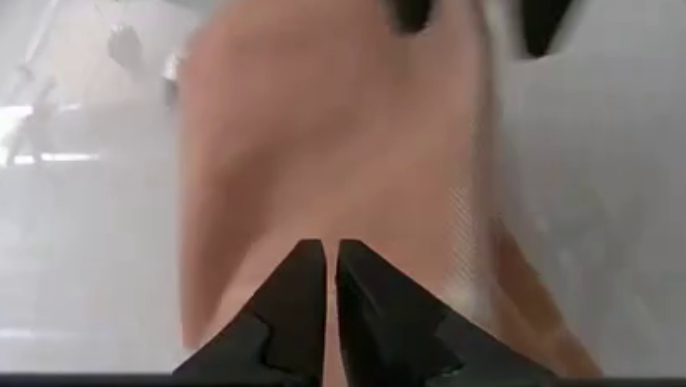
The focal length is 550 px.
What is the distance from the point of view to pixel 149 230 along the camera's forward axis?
24.7cm

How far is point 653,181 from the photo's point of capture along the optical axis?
0.751 ft

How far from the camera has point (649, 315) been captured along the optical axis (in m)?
0.198

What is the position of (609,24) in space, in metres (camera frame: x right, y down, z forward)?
(0.134, -0.086, 0.288)

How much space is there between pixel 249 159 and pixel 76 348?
0.346 feet

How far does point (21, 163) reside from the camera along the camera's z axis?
28.8 centimetres

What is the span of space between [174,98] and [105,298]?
4.85 inches

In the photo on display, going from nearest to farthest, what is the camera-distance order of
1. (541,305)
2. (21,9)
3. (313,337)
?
(313,337) → (541,305) → (21,9)

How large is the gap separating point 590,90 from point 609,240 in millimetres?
82

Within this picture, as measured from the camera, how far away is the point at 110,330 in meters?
0.219

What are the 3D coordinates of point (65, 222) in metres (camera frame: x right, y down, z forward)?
(-0.138, 0.014, 0.258)

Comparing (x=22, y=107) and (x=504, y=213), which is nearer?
(x=504, y=213)

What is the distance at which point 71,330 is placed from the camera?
0.221 m

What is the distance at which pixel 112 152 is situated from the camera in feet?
0.927

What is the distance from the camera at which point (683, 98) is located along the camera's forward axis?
253 millimetres

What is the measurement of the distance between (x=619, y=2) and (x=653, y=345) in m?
0.188

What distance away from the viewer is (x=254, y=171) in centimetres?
21.8

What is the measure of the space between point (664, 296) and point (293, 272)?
16.5 centimetres

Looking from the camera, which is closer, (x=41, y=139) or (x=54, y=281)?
(x=54, y=281)

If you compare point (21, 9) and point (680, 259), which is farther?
point (21, 9)

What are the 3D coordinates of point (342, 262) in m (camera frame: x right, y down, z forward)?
(0.000, 0.012, 0.095)

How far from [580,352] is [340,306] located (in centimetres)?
12.8

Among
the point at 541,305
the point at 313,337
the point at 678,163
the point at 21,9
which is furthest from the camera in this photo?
the point at 21,9
